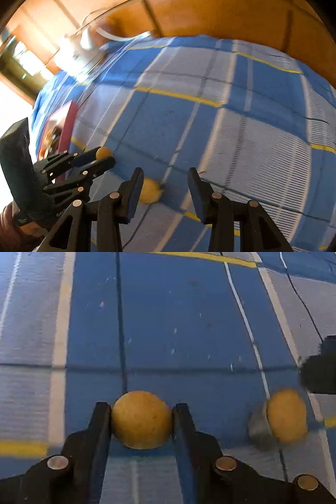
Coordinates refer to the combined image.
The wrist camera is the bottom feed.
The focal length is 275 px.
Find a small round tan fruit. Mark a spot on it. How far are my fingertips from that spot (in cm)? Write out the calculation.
Where the fingertips would meet: pixel (139, 410), depth ≈ 13.1 cm
Small round tan fruit: pixel (141, 426), depth ≈ 10.9 cm
Ahead = object depth - fingertip depth = 10.9 - 13.1 = -2.2 cm
Right of the fingertips ≈ 0.1 cm
Down from the fingertips ≈ 0.1 cm
Straight-line distance = √(ahead² + right² + down²) = √((-2.2)² + 0.1² + 0.1²) = 2.2 cm
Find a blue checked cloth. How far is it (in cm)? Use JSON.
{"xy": [142, 305], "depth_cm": 18.8}
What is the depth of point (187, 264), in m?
0.218
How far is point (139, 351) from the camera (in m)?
0.167
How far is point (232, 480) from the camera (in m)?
0.069
